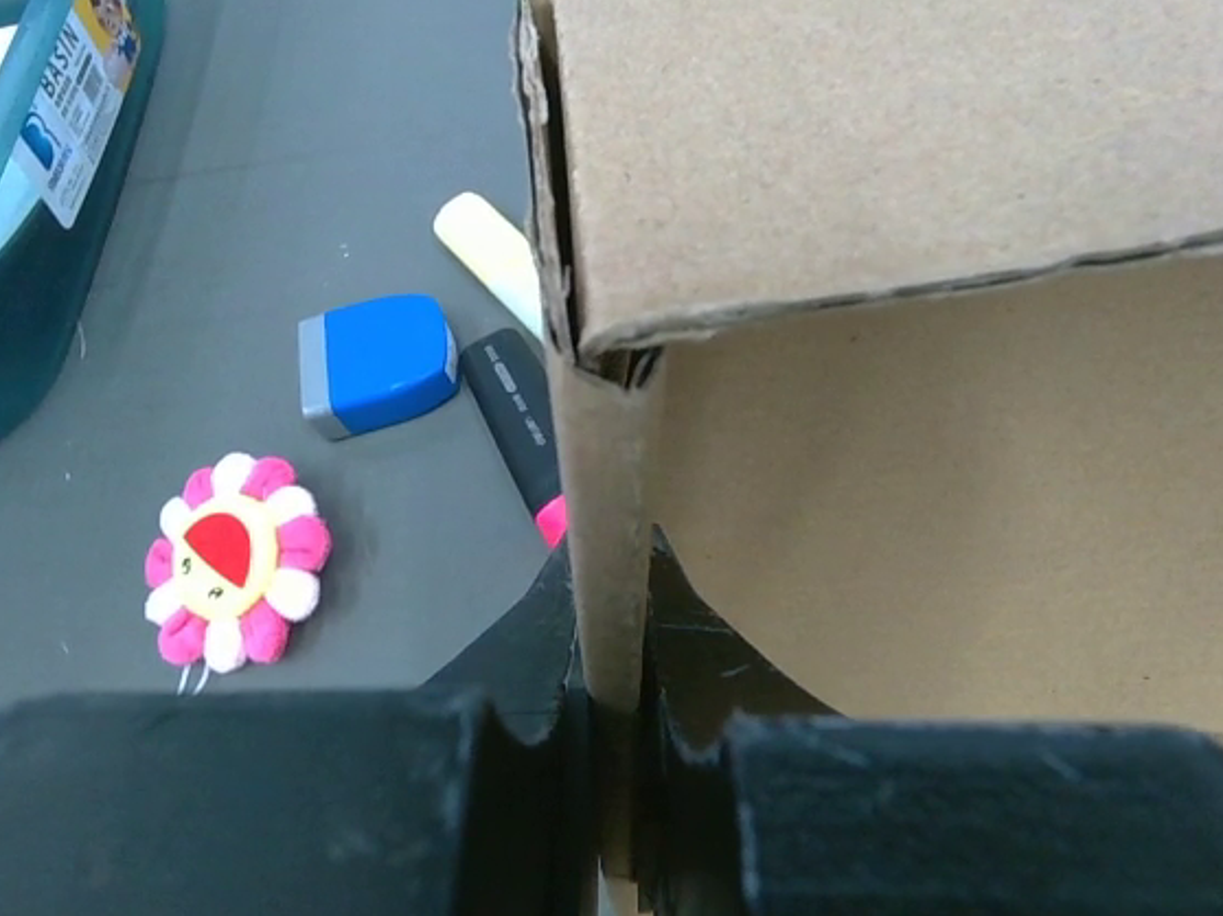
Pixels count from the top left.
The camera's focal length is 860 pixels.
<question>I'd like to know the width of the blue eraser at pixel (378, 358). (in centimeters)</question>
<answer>5.5 cm.</answer>
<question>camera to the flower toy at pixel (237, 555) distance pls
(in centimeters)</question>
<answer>26.8 cm.</answer>
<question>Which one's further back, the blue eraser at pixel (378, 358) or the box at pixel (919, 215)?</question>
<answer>The blue eraser.</answer>
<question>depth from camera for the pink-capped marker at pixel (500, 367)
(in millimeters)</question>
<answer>293 mm.</answer>
